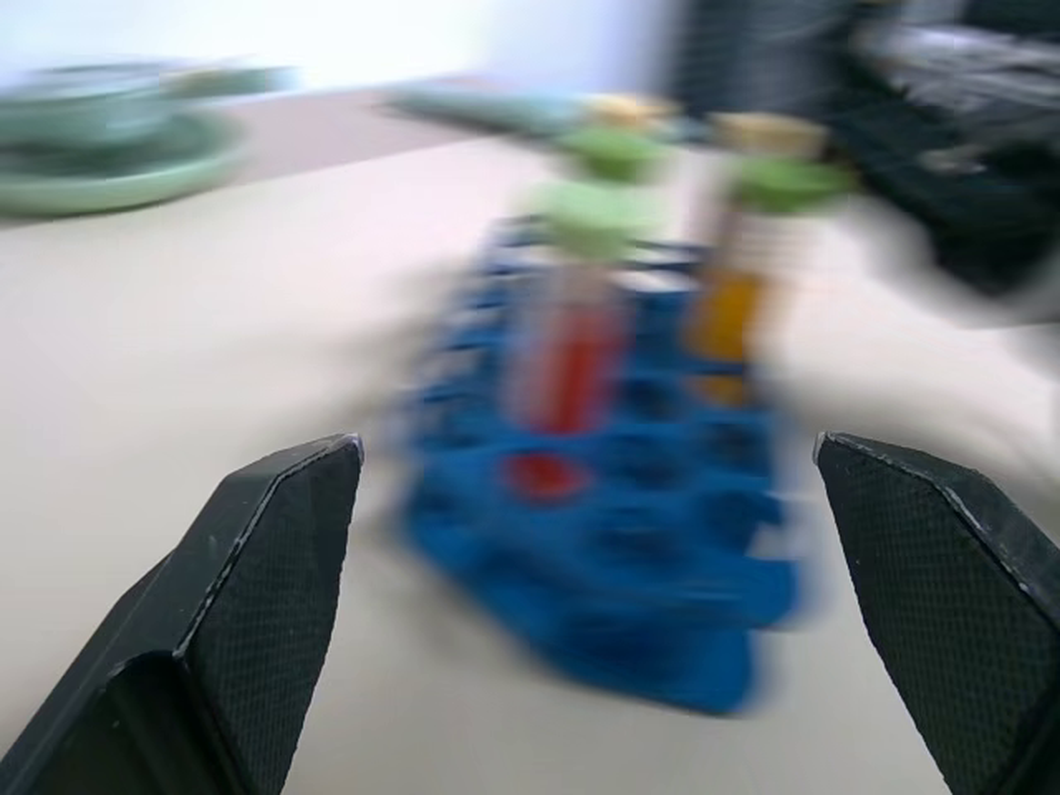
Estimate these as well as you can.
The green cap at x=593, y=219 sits 188 millimetres from the camera.
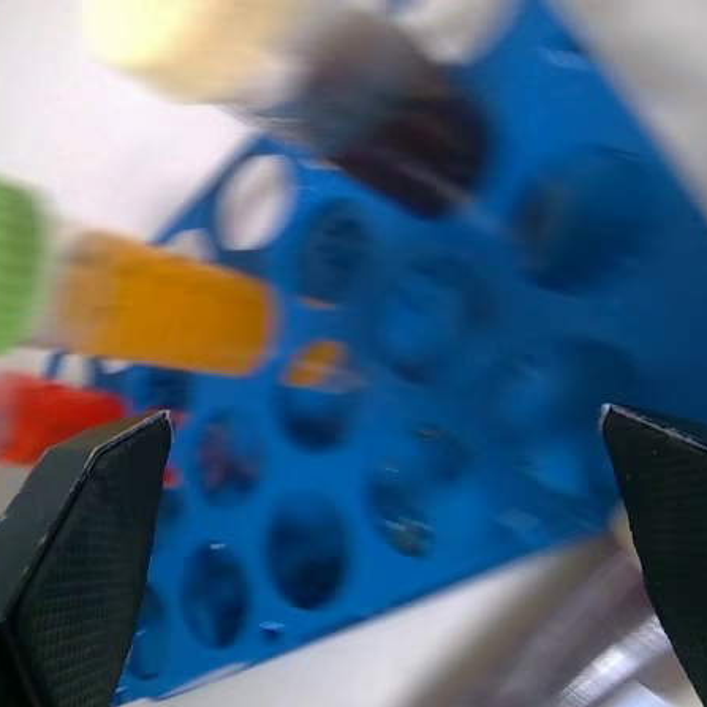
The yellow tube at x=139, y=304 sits 131 millimetres from the camera.
